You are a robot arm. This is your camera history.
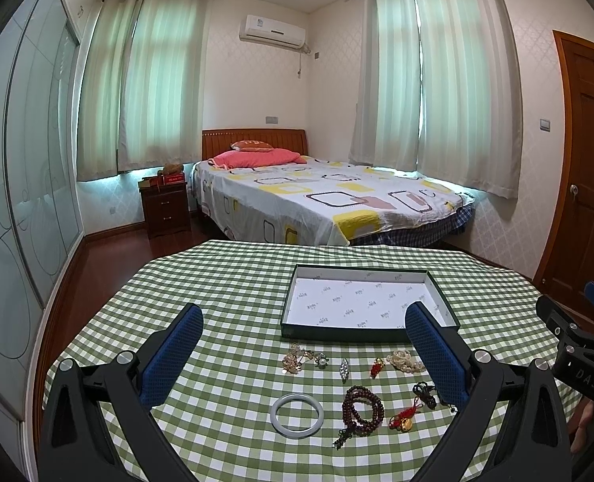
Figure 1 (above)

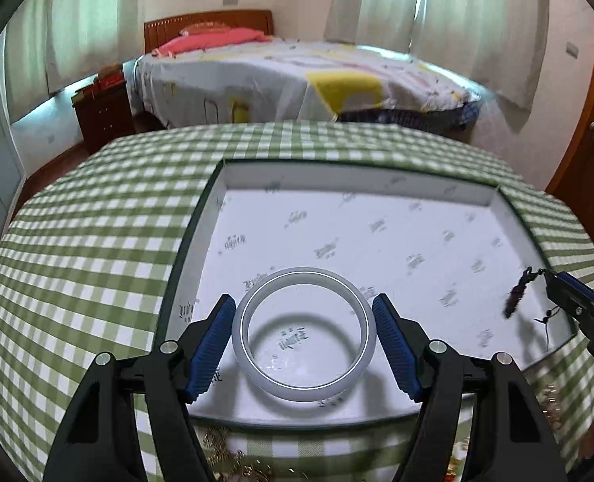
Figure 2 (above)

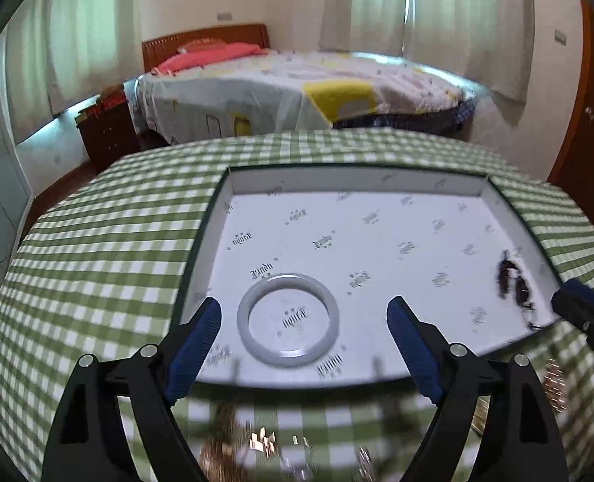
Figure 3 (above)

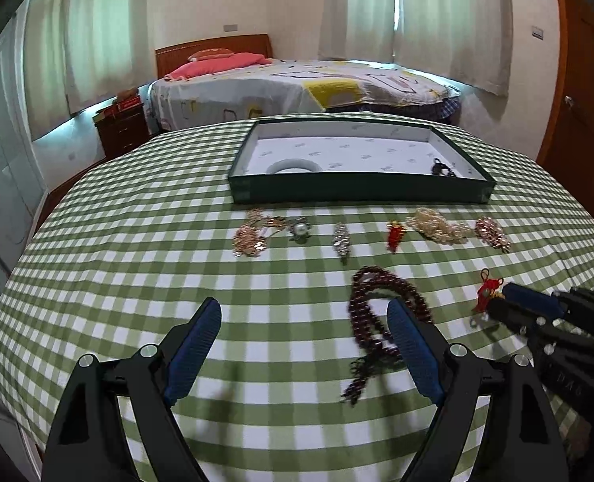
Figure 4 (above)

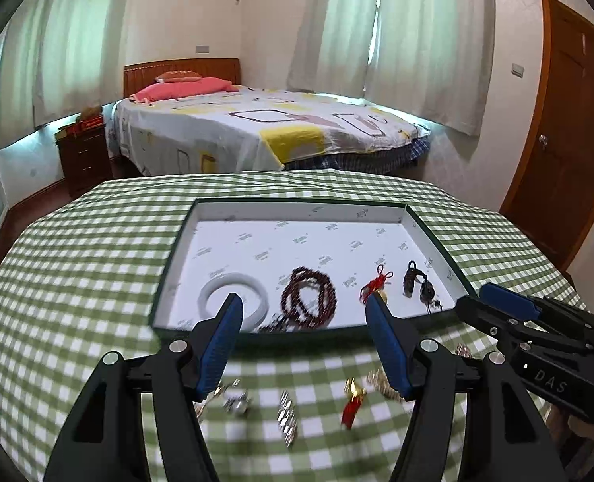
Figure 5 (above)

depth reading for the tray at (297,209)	35.1 cm
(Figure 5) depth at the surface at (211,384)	6.8 cm
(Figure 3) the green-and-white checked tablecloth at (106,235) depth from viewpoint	23.1 cm
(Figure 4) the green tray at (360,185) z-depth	24.2 cm
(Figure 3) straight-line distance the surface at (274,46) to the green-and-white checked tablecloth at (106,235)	277.3 cm
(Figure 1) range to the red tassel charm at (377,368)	32.3 cm
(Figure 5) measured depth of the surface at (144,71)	152.1 cm
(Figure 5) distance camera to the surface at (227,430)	13.5 cm
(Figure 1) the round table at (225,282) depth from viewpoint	55.7 cm
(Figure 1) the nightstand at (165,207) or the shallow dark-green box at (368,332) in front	the shallow dark-green box
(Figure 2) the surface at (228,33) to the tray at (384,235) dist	212.0 cm
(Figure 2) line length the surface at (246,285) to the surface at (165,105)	126.4 cm
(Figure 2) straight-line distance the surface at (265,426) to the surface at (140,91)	203.0 cm
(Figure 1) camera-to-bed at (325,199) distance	102.3 cm
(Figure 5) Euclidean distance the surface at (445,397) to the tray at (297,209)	31.8 cm
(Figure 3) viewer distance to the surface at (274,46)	203.7 cm
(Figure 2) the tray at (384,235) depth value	20.6 cm
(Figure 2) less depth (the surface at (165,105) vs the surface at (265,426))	the surface at (265,426)
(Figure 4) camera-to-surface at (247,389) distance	12.5 cm
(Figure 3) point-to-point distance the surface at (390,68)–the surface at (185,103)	102.3 cm
